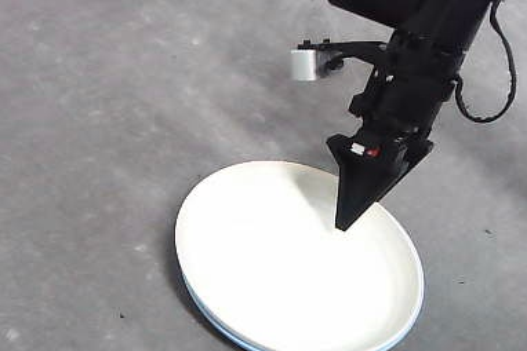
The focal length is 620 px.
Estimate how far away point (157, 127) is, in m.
0.62
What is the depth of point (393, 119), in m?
0.47
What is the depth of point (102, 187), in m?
0.56
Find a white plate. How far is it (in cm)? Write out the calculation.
Pixel: (306, 293)
Opposite edges: (187, 196), (403, 335)
Span in pixels = √((403 − 187)² + (335 − 196)²) = 257 px
Real span ≈ 20.4 cm
Distance = focal length × real span ÷ span in pixels = 620 × 20.4 ÷ 257 = 49.2 cm
